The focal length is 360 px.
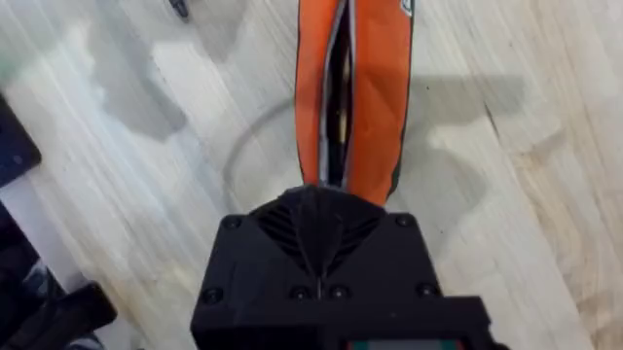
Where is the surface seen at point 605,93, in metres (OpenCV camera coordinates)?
(0.223, -0.059, 0.273)

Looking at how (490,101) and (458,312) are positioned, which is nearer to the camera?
(458,312)

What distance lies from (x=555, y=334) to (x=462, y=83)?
244mm

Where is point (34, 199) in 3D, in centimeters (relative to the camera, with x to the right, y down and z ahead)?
(-28.0, 3.0, 35.4)

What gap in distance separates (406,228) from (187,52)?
0.248 metres

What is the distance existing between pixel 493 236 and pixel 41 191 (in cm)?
42.8

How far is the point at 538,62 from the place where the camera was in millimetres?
274

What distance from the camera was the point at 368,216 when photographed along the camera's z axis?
6.34 inches

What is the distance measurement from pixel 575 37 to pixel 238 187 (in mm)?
295

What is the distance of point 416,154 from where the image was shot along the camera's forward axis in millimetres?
300

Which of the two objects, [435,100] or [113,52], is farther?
[113,52]

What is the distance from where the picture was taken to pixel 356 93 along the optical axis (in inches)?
7.72

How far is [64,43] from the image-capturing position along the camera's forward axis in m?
0.314

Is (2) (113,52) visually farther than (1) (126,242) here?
No

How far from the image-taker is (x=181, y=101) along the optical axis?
314 mm

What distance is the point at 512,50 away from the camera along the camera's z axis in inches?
10.78

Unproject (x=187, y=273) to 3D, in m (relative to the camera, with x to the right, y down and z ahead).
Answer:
(-0.127, 0.103, 0.353)

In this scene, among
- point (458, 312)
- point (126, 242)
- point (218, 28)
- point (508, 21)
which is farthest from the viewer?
point (126, 242)

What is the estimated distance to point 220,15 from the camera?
0.963 feet

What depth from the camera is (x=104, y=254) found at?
1.178 ft

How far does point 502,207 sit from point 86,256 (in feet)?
1.315

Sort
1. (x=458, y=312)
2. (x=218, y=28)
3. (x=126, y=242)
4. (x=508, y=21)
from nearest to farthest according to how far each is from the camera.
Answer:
(x=458, y=312)
(x=508, y=21)
(x=218, y=28)
(x=126, y=242)

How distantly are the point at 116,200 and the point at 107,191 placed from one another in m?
0.012
